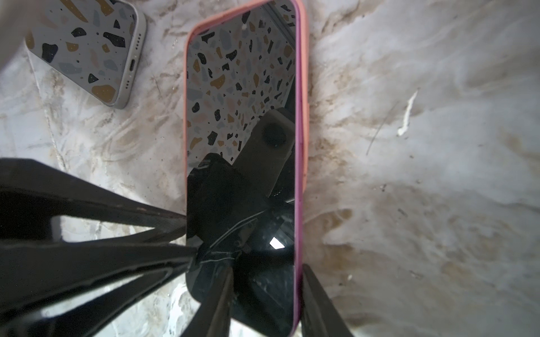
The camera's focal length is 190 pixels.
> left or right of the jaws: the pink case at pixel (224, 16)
Left.
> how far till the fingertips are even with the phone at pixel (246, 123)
35 millimeters.
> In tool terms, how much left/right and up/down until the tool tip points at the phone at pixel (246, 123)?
Left: 9 millimeters, up: 62 millimeters.
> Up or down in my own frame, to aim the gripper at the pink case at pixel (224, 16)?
Up.
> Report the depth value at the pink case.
101 millimeters.
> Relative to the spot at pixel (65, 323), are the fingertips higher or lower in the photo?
Higher.
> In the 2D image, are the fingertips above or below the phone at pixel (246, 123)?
Below.
